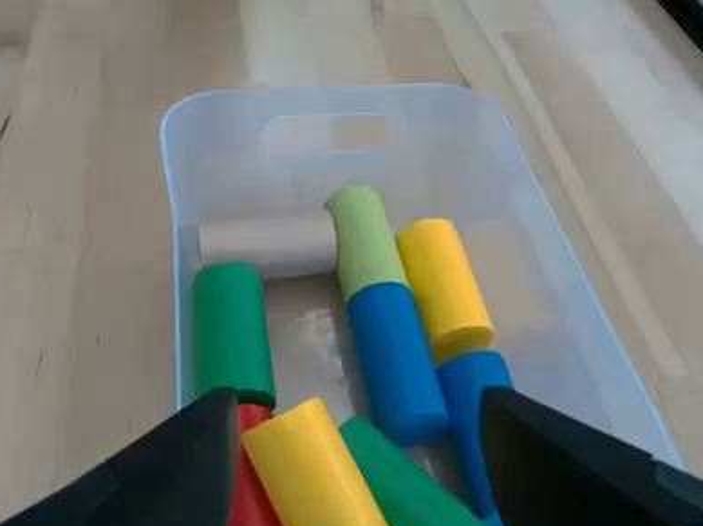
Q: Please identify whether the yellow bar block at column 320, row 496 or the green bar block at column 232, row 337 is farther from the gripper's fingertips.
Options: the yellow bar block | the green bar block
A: the green bar block
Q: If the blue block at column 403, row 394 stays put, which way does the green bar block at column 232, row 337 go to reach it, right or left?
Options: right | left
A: right
